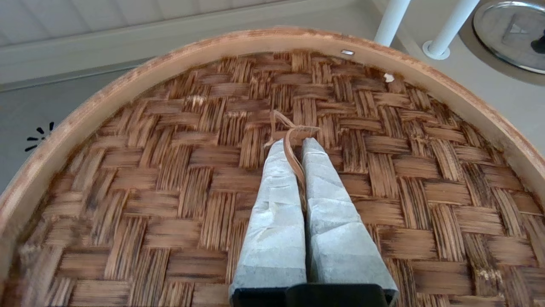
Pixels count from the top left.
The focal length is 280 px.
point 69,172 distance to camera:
0.14 meters
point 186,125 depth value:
0.15 meters
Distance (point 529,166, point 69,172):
0.23 meters
